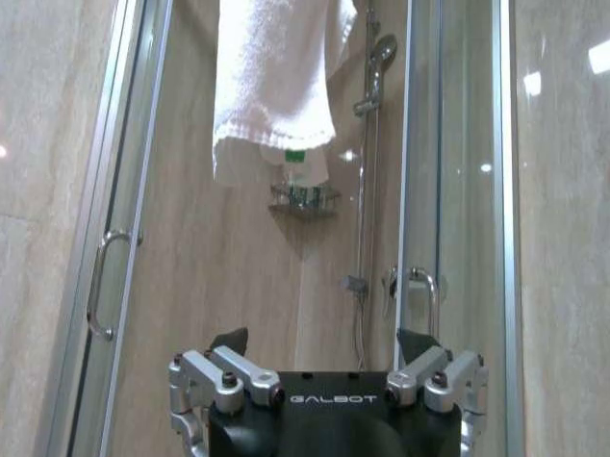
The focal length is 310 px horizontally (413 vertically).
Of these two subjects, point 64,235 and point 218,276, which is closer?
point 64,235

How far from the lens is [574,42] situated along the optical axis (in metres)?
0.80

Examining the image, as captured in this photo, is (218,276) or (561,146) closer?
(561,146)

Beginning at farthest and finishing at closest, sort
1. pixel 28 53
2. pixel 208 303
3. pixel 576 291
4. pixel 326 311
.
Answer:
pixel 326 311 > pixel 208 303 > pixel 28 53 > pixel 576 291

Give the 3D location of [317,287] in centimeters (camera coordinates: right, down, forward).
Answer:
(5.7, 19.3, 138.5)

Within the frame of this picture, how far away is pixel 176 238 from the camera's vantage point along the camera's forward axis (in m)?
1.13

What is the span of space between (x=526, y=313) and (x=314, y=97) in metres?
0.71

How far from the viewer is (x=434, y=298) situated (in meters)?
0.56

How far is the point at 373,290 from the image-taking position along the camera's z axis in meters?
1.15

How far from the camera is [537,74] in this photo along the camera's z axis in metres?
0.85

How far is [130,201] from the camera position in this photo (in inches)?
25.43

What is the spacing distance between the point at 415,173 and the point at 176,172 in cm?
87.5

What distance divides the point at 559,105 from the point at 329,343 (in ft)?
3.06

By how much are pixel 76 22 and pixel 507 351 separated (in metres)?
1.41

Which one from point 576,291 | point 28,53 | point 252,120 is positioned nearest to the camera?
point 252,120

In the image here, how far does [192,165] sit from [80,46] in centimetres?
42.1

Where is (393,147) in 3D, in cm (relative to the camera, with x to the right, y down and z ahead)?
(33.1, -22.8, 118.6)

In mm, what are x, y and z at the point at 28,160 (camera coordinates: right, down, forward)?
(-772, -143, 885)

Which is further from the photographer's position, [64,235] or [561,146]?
[64,235]

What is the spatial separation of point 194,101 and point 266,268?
1.893 feet

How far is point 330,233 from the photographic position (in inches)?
54.22

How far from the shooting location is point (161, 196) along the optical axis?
1105 millimetres

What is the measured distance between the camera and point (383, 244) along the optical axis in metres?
1.15
